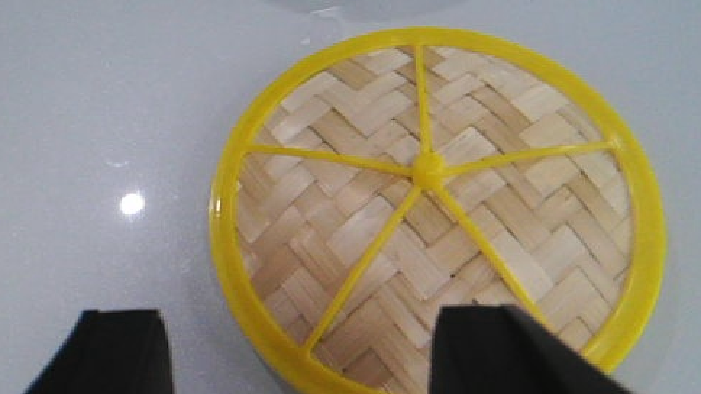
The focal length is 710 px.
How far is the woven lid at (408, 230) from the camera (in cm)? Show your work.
True span ≈ 21.7 cm
Endpoints: (228, 301), (636, 143)
Span in the image = √((636 − 228)² + (301 − 143)²) = 438 px
Distance from the camera = focal length × true span / span in the image = 710 × 21.7 / 438 = 35.2 cm
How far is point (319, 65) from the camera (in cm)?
40.1
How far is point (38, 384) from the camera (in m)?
0.092
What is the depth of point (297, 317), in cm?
32.7
